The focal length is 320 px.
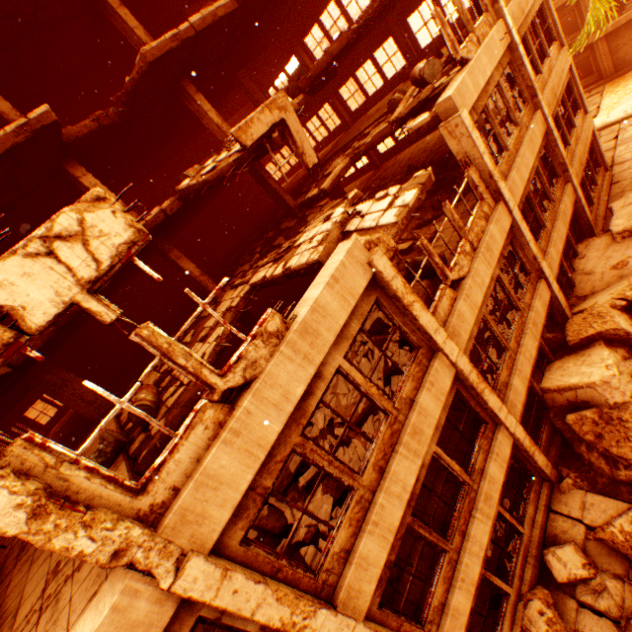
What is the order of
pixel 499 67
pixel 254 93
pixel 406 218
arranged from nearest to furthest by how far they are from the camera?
pixel 406 218, pixel 499 67, pixel 254 93

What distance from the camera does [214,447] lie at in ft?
12.5

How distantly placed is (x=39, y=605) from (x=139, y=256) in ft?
29.1

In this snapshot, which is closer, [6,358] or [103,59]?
[6,358]

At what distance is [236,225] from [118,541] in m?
18.9

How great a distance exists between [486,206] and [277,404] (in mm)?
7585

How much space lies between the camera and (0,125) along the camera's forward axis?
35.2ft

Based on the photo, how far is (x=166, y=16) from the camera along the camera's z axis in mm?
13305

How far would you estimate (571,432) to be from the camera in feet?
29.1

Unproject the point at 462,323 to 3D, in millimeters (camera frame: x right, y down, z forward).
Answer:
(3259, 165, 7023)

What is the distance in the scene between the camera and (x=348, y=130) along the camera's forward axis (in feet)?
62.8

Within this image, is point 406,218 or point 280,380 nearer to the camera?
point 280,380

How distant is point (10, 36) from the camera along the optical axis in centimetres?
855

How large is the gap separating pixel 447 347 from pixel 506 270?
646 cm

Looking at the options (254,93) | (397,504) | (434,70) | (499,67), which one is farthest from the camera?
(254,93)

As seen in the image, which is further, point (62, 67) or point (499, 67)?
point (62, 67)

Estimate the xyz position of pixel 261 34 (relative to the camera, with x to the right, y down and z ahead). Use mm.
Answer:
(-2367, -12177, 13648)

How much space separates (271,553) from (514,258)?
998 centimetres

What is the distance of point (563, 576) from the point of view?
24.7 ft

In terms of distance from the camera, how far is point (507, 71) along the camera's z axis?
33.7ft

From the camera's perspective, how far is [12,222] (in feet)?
30.8

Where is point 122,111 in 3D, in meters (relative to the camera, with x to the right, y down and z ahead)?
(-5.78, -6.14, 9.47)

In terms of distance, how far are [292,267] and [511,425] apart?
6.60m
